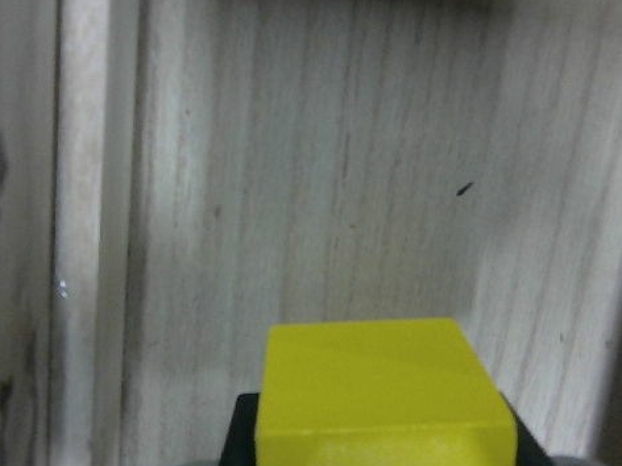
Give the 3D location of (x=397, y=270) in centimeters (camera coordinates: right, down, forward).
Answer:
(2.5, 1.1, 17.7)

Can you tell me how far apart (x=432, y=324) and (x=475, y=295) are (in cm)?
2.9

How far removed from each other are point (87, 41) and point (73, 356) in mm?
63

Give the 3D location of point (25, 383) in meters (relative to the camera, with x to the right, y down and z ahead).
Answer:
(-0.052, 0.027, 0.113)

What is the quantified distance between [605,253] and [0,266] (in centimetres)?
16.5

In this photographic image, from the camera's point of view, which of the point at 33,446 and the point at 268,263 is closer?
the point at 33,446

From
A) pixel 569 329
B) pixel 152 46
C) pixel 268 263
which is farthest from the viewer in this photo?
pixel 569 329

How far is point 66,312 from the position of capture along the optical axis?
125 millimetres

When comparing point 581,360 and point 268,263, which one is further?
point 581,360

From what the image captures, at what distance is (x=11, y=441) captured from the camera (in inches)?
4.25

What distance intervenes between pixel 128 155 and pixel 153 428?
0.264 ft

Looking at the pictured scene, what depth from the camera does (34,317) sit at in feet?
0.38

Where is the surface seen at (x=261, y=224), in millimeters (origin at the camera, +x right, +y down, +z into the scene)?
(-13, -2, 167)

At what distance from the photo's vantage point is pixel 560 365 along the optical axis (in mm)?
194

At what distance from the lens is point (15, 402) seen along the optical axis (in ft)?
0.36

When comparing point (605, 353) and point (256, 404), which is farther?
point (605, 353)

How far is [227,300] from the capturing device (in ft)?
0.56

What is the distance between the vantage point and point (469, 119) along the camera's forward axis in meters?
0.17

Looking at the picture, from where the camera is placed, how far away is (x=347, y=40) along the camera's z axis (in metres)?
0.16

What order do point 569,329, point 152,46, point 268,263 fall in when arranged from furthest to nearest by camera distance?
point 569,329
point 268,263
point 152,46

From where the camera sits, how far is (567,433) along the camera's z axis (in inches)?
7.94

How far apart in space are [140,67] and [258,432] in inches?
3.58

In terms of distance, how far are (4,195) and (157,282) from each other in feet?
0.25
